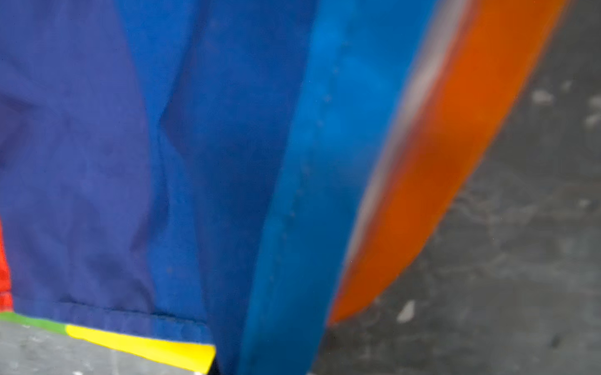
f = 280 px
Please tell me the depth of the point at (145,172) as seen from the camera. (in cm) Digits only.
8.4
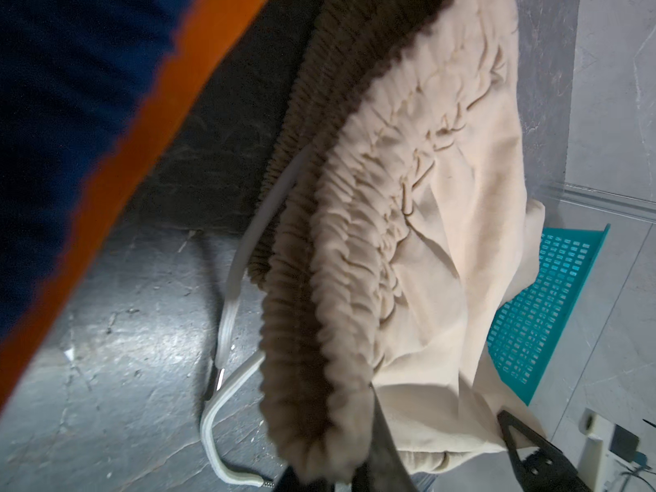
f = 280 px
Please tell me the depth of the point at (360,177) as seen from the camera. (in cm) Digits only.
7.3
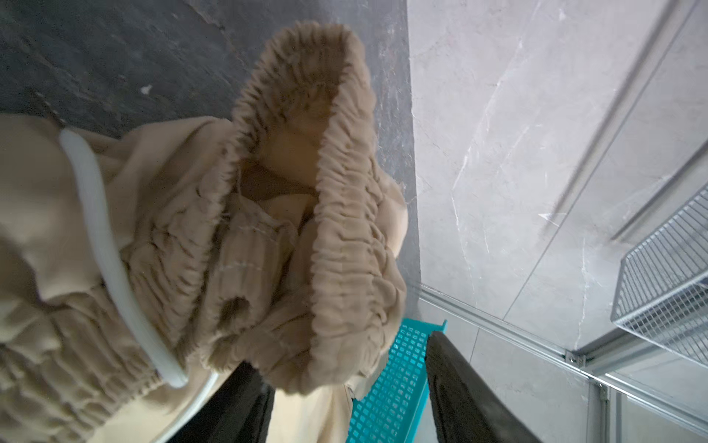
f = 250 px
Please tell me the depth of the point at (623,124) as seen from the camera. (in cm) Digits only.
25.8
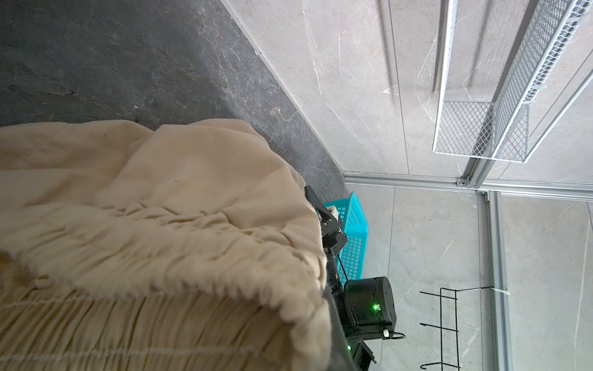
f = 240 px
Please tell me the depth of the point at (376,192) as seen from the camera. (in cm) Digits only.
87.2
